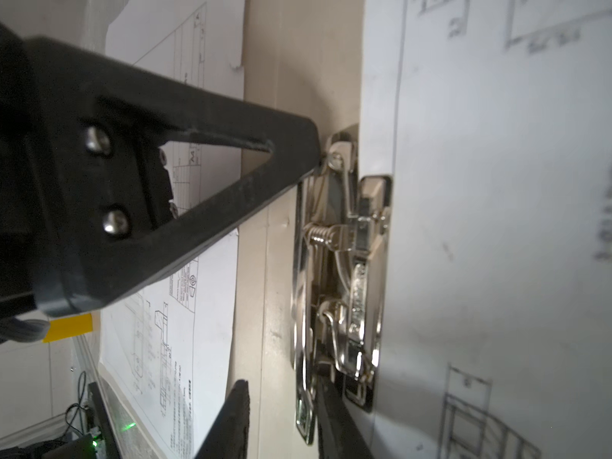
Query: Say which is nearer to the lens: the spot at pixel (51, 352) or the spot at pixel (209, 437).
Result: The spot at pixel (209, 437)
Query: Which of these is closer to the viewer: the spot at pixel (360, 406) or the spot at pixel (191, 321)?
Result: The spot at pixel (360, 406)
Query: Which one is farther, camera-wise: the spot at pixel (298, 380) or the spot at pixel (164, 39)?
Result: The spot at pixel (164, 39)
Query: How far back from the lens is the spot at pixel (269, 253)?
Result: About 0.108 m
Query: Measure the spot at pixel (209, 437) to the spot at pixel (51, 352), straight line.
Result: About 0.751 m
